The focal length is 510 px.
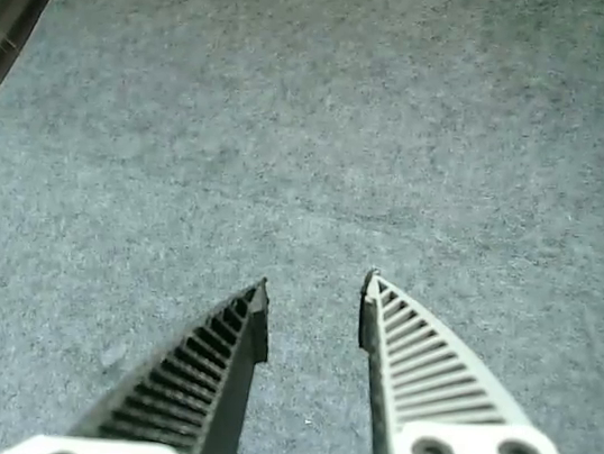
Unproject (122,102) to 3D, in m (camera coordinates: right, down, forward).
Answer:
(-0.145, -0.101, 0.408)

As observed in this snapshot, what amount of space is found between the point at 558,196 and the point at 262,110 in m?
0.202

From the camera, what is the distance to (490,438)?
0.256 ft

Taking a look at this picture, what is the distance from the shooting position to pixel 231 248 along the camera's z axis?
1.073ft

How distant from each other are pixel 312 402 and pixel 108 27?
37.2 cm

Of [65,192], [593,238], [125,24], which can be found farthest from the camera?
[125,24]

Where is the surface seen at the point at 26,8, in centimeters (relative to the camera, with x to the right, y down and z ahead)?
(-28.1, -22.3, 50.9)

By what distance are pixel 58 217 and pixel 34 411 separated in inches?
5.34

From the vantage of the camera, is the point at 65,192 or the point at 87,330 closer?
the point at 87,330

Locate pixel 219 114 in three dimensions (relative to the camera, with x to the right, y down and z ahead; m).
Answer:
(-0.062, -0.085, 0.378)

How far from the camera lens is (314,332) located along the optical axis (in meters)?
0.293

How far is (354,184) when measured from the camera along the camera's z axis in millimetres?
324

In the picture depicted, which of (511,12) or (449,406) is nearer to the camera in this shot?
(449,406)

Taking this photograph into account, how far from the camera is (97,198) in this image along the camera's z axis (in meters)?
0.372

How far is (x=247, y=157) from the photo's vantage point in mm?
354

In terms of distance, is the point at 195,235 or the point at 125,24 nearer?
the point at 195,235

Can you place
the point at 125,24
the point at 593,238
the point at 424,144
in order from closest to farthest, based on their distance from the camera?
the point at 593,238 < the point at 424,144 < the point at 125,24

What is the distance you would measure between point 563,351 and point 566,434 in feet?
0.127

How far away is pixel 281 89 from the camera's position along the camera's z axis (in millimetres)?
373

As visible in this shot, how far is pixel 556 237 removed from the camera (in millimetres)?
281

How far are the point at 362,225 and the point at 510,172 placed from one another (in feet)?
0.302

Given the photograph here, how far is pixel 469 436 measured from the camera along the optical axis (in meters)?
0.078

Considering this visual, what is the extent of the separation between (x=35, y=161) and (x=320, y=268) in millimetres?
257
